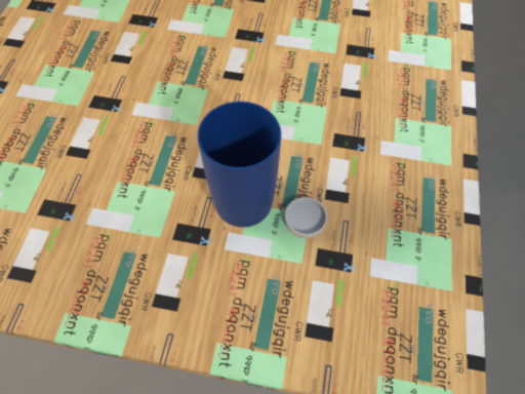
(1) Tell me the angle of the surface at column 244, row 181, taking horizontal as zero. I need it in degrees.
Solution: 89 deg
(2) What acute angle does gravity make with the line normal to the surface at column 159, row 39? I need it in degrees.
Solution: 0 deg
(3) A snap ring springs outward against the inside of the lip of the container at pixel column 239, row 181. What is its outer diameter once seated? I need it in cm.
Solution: 8.9 centimetres
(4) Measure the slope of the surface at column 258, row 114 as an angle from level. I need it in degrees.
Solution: 89 deg
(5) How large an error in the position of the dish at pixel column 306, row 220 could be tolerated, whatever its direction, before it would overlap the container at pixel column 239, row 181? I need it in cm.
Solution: 2.1 centimetres
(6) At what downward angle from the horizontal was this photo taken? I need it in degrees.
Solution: 61 deg
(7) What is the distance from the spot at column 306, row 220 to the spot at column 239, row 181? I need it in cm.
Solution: 15.8 centimetres
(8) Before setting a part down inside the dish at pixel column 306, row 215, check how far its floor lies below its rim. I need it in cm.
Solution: 1.2 centimetres
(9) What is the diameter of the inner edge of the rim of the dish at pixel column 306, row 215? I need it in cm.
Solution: 5.4 centimetres
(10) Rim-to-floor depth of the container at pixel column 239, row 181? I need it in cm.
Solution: 15.6 centimetres
